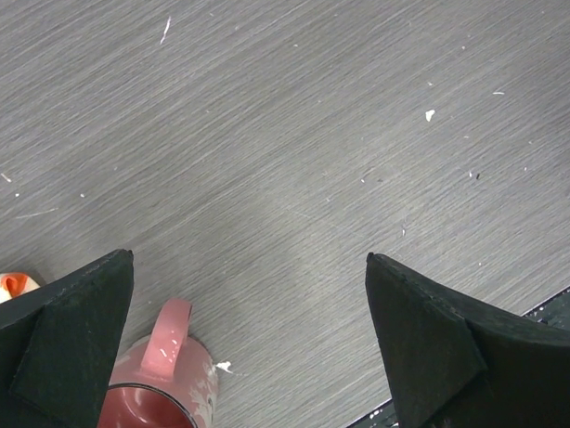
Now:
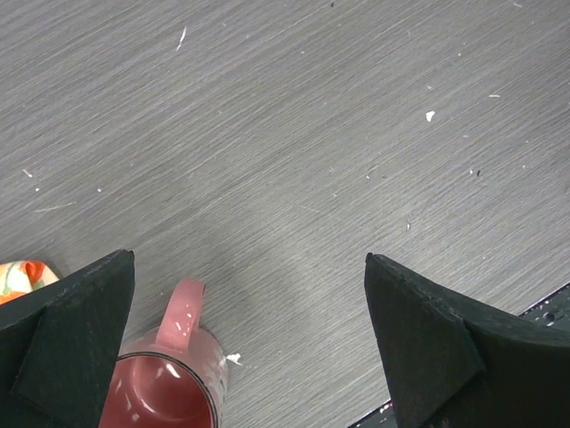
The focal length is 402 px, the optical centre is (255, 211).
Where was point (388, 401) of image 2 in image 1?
[380, 406]
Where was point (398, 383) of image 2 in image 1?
on the gripper
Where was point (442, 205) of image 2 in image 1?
[439, 210]
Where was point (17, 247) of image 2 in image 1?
out of view
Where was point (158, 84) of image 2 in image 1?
[141, 80]
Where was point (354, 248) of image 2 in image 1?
[347, 255]
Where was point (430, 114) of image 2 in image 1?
[429, 113]
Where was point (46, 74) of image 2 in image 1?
[21, 70]
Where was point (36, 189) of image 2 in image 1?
[16, 195]
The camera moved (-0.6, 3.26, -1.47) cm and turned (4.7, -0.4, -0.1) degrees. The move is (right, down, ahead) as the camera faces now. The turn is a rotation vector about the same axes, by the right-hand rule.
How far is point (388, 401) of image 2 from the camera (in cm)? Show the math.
Match in image 1: (380, 406)
Lens distortion: small
Corrected for the turn = (380, 406) rotated by (-4.7, 0.4, 0.1) degrees = (388, 449)
Shift in y = 449 - 401 = 48 px
Pixels from centre = 449 - 211 = 238 px
Depth = (focal length × move down - pixels from centre × move ahead) / shift = (402 × 3.26 - 238 × (-1.47)) / 48 = (1310.52 - (-349.86)) / 48 = 1660.38 / 48 = 34.6 cm
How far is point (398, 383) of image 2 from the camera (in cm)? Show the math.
Match in image 1: it moves with the camera, so can't triangulate
Depth by eye ≈ 11.5 cm
